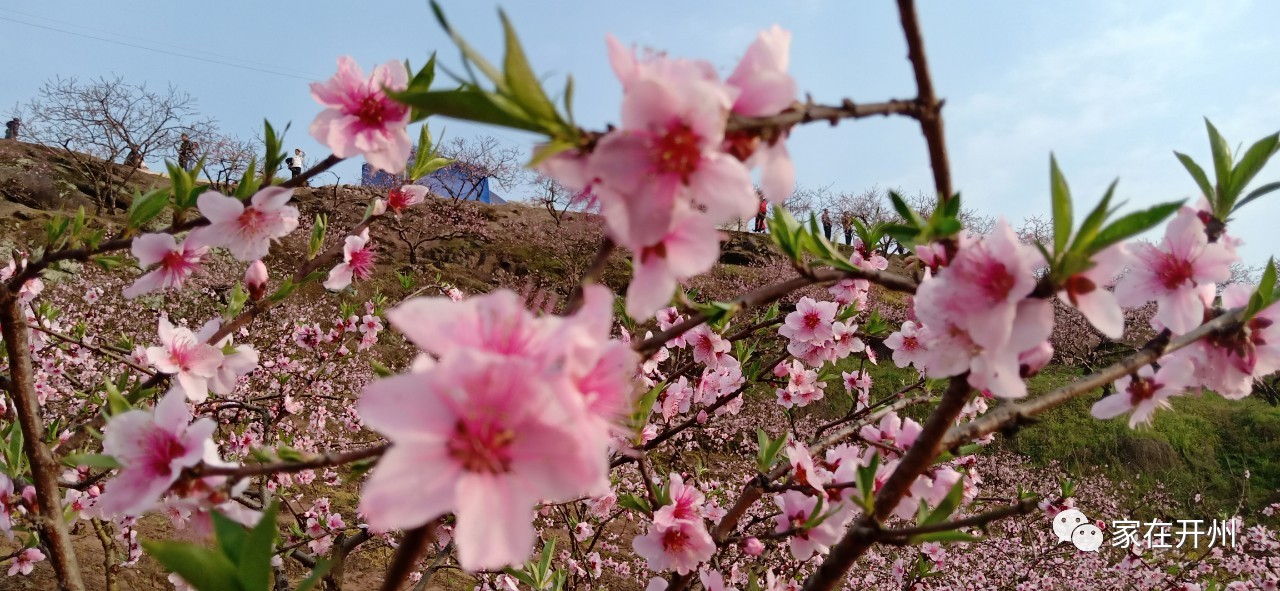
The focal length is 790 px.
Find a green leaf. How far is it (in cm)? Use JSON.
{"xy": [467, 108], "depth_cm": 14.3}
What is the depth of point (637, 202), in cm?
15.6
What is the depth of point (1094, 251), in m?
0.190
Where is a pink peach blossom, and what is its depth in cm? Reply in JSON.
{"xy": [478, 452], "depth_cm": 14.2}
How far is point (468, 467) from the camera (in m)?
0.141
